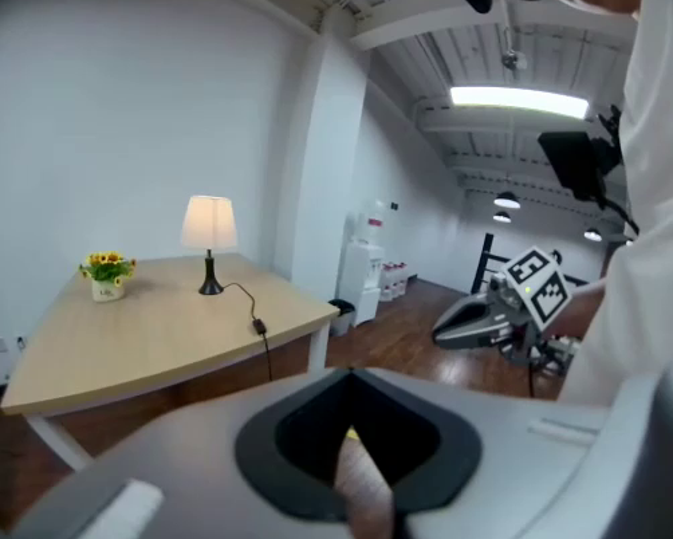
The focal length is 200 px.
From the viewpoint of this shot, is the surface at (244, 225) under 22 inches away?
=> no
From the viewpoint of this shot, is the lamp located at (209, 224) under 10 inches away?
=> no
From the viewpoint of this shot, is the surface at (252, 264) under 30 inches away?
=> no
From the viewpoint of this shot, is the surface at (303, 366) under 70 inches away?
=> yes
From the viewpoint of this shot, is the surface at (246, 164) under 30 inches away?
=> no
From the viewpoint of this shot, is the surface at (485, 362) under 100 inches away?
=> yes
